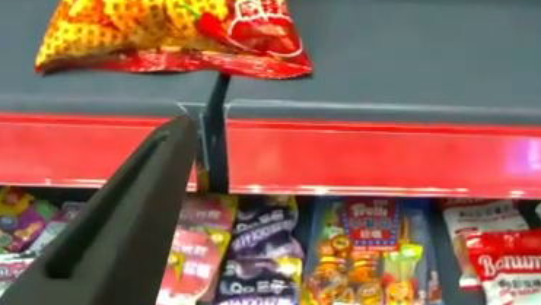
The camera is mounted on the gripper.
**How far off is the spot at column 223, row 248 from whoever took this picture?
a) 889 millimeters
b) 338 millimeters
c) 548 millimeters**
c

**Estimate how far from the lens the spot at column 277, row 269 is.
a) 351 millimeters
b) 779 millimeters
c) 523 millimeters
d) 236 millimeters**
c

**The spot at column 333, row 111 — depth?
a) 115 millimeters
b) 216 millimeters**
b

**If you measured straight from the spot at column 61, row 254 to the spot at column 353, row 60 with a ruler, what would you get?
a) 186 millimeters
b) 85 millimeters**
a

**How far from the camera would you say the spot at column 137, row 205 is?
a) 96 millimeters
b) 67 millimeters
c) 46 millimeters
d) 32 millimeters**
a

